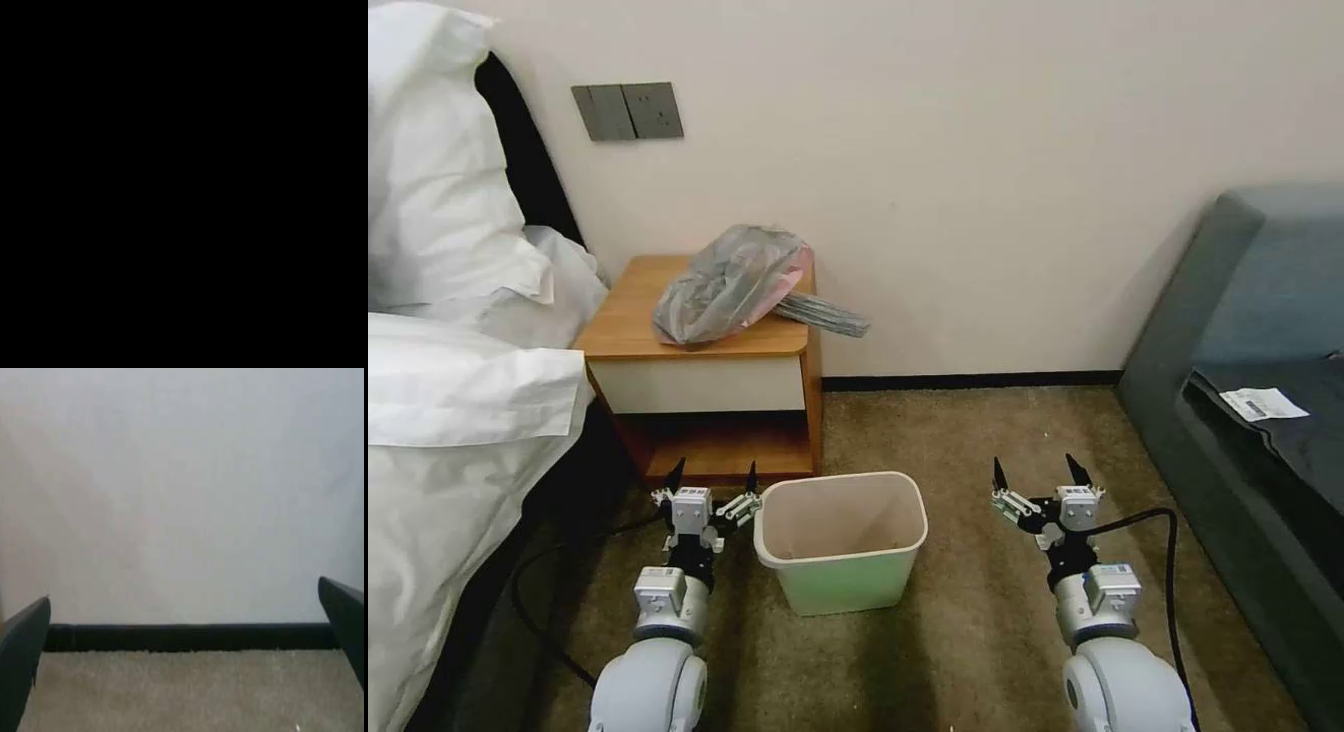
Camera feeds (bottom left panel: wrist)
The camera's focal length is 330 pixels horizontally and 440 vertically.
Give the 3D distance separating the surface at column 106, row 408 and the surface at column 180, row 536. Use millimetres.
Just about 228 mm.

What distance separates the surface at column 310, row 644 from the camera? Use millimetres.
Looks like 759 mm.

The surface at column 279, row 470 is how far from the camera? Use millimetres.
652 mm, roughly.

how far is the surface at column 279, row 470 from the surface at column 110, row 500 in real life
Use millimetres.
I get 326 mm.

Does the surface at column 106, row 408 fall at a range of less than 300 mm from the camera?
No.

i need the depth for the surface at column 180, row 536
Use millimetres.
Its depth is about 672 mm.

